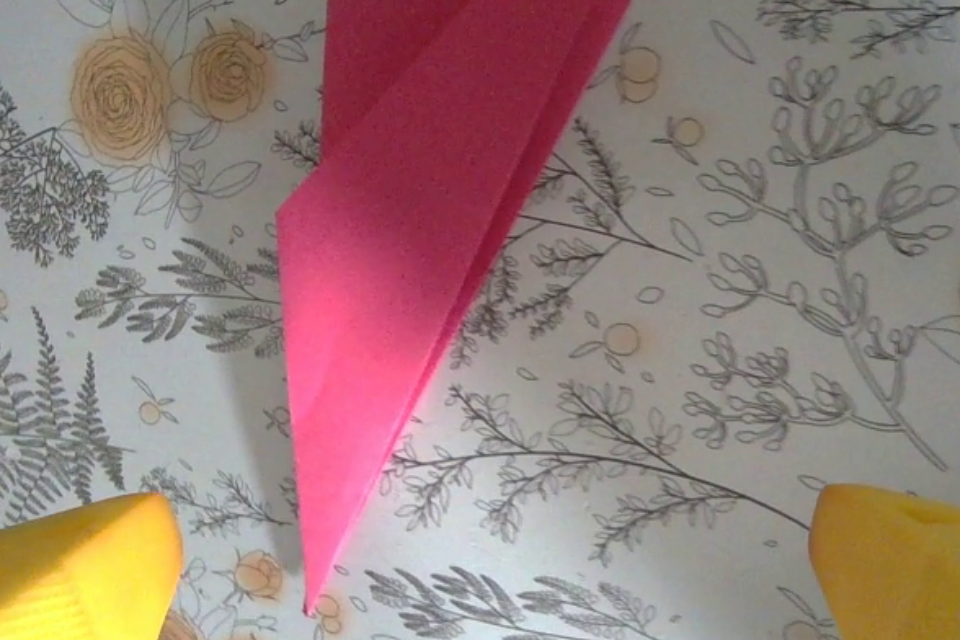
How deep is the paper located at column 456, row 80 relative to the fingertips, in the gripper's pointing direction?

0.086 m

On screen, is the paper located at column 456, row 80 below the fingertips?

no

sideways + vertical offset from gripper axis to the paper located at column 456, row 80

left by 0.008 m; up by 0.051 m

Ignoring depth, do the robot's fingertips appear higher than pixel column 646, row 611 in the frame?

yes

